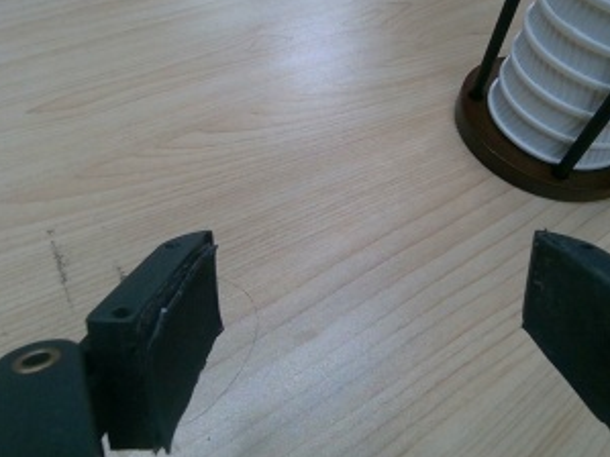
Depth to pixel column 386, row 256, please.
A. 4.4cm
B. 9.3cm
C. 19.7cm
C.

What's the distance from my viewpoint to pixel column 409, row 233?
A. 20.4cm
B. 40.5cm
A.

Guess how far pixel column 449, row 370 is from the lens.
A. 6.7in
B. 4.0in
A.

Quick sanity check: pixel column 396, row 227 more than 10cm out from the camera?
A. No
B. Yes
B.

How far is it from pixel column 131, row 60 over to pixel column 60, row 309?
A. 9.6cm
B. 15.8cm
B.

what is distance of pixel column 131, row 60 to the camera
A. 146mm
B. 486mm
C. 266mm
C.

